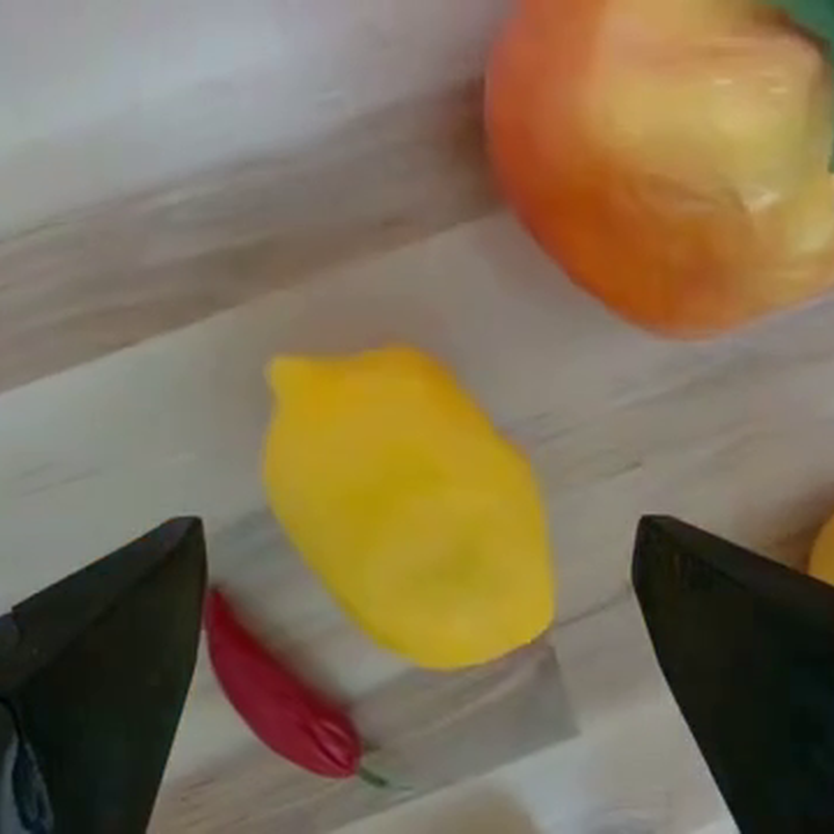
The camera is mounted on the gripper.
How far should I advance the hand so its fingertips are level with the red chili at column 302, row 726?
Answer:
Roughly 42 millimeters.
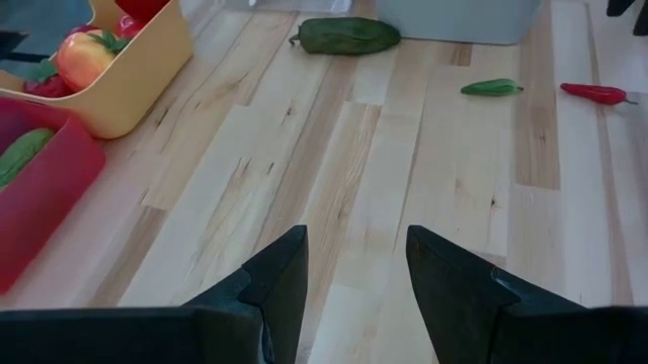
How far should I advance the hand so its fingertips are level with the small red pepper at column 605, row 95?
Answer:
Roughly 241 millimeters.
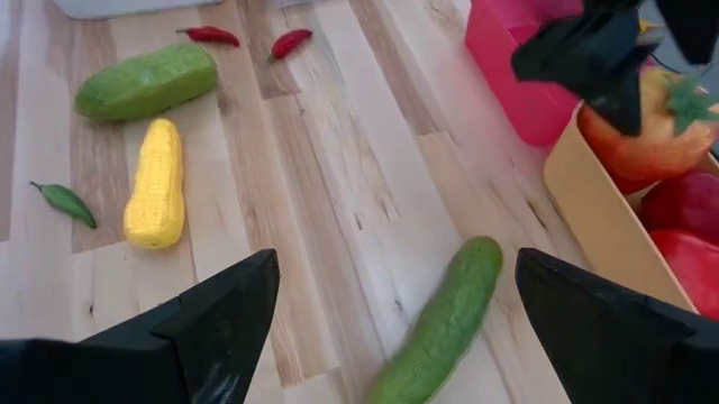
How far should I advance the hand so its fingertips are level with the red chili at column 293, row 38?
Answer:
Roughly 337 millimeters.
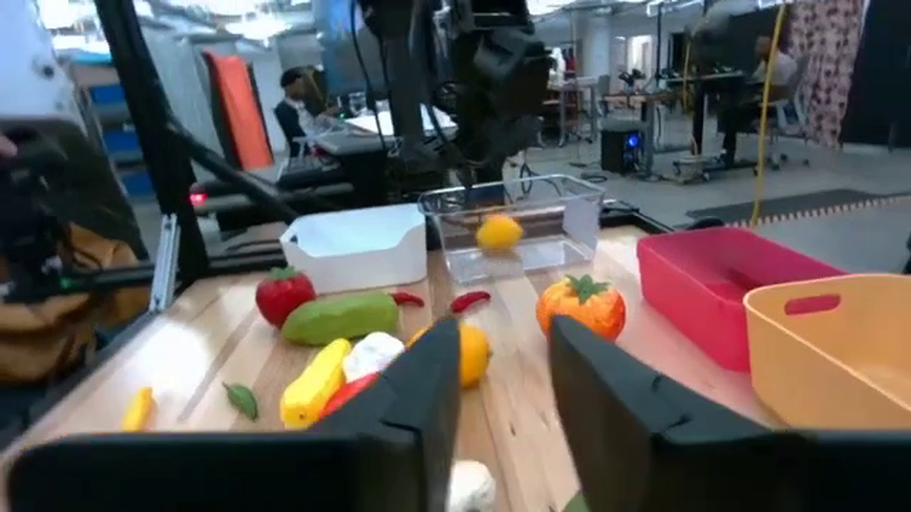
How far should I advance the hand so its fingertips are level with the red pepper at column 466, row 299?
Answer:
Roughly 400 millimeters.
